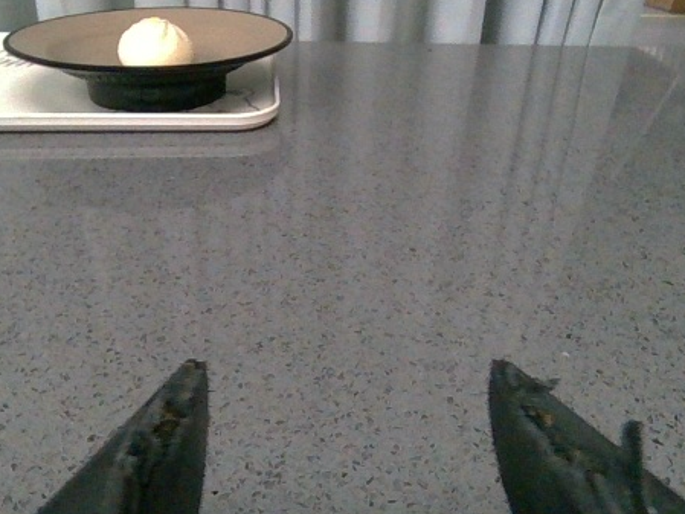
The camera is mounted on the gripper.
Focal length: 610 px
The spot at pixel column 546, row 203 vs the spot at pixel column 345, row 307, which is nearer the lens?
the spot at pixel column 345, row 307
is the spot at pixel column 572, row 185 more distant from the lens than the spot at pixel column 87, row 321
yes
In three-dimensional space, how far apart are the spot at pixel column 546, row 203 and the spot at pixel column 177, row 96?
roughly 27.4 centimeters
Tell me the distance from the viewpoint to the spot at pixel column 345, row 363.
roughly 23.3 centimeters
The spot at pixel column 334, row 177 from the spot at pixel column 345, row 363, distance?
roughly 17.2 centimeters
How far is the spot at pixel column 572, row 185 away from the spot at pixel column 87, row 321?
roughly 29.4 centimeters
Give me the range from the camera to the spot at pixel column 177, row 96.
roughly 45.0 centimeters
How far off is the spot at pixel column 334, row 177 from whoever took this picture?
roughly 37.9 centimeters
